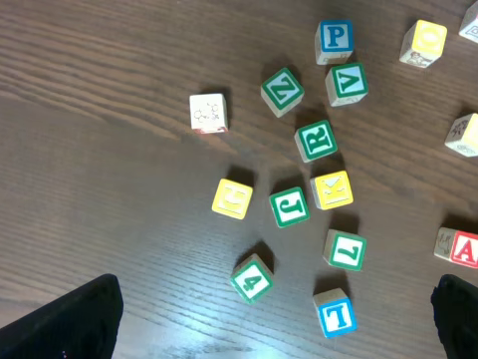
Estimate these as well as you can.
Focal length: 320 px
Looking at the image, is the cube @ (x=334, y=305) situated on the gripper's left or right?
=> right
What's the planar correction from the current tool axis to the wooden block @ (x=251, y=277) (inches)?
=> 0.8 to the left; 5.2 down
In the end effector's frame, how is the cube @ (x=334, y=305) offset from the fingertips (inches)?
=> 2.1 to the right; 6.2 down; 5.5 forward
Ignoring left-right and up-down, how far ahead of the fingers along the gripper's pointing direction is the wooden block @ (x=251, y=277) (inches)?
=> 5.9
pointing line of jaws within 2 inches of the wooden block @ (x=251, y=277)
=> No
